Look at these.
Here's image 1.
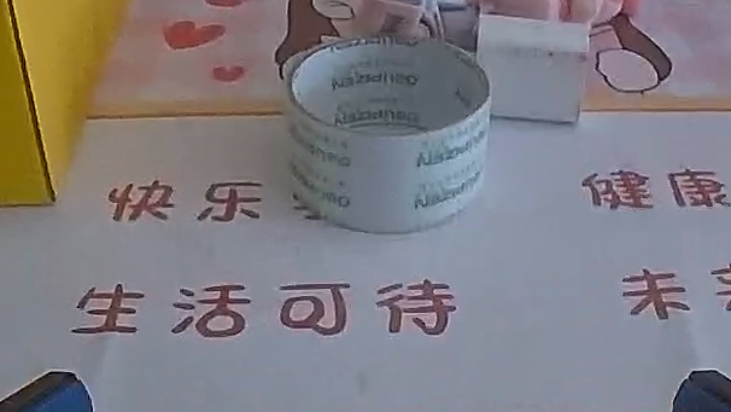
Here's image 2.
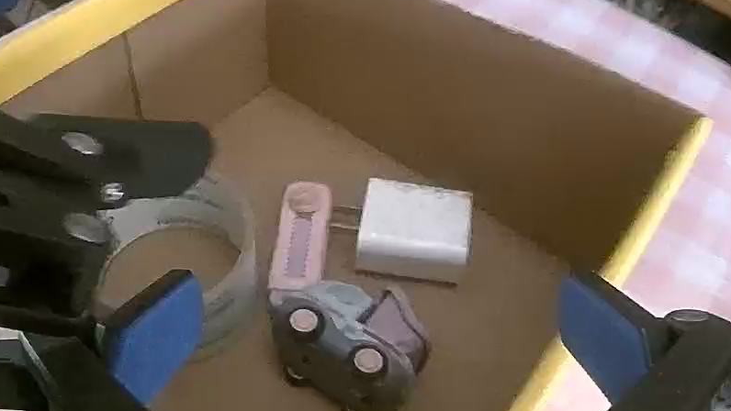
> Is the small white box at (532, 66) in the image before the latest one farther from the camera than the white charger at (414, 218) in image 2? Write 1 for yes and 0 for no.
1
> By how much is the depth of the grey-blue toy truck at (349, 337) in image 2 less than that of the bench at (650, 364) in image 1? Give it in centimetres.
3.9
